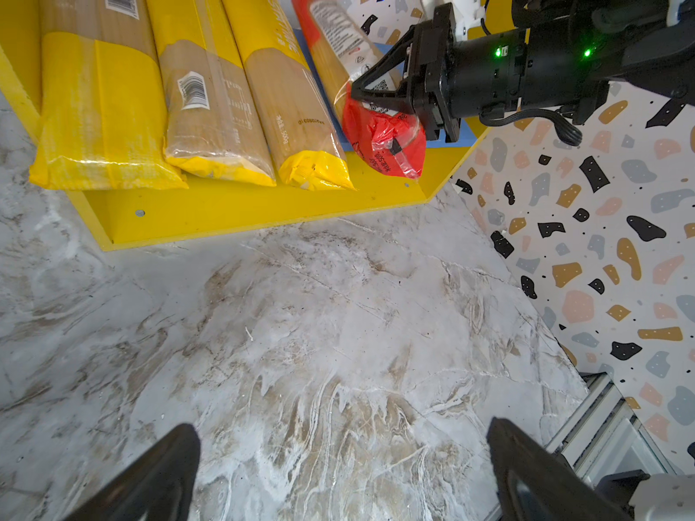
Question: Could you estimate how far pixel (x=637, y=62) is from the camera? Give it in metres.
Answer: 0.181 metres.

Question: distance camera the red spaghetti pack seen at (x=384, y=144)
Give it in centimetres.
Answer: 30.6 centimetres.

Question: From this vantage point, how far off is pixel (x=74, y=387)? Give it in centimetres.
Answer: 26.9 centimetres.

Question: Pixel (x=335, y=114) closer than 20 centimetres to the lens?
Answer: No.

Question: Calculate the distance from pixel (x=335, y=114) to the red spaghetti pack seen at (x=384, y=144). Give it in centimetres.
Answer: 7.6 centimetres.

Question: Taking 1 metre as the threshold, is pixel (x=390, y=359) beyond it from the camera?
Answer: No.

